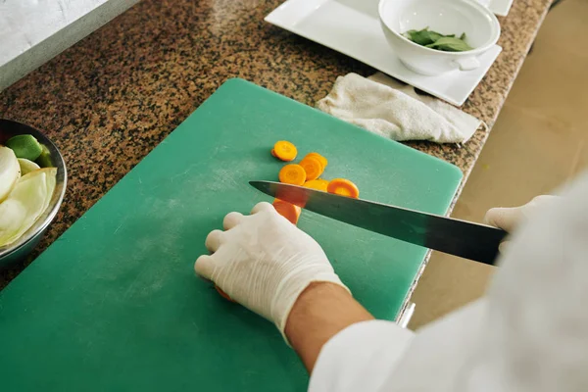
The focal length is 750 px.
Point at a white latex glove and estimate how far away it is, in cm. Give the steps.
Position in the image: (265, 262)
Edges: (206, 242), (345, 287)
Size in the image = sqrt((345 - 206)**2 + (287 - 242)**2) = 146 px
Real size ~ 12.3 cm
Depth = focal length * real size / size in the image = 750 * 12.3 / 146 = 63.2 cm
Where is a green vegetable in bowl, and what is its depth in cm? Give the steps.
Position in the image: (438, 40)
Edges: (404, 33), (472, 48)
Size in the image = sqrt((472 - 404)**2 + (48 - 33)**2) = 70 px
Real size ~ 7.9 cm
Depth = focal length * real size / size in the image = 750 * 7.9 / 70 = 84.6 cm
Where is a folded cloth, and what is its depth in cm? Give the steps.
Position in the image: (397, 110)
Edges: (328, 94), (475, 129)
Size in the image = sqrt((475 - 328)**2 + (129 - 94)**2) = 151 px
Real size ~ 16.4 cm
Depth = focal length * real size / size in the image = 750 * 16.4 / 151 = 81.5 cm
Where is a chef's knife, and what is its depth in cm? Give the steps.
Position in the image: (396, 222)
Edges: (251, 183), (496, 248)
Size in the image = sqrt((496 - 251)**2 + (248 - 183)**2) = 253 px
Real size ~ 22.6 cm
Depth = focal length * real size / size in the image = 750 * 22.6 / 253 = 67.0 cm
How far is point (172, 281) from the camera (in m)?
0.657
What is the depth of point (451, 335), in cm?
44.5
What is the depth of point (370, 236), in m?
0.704
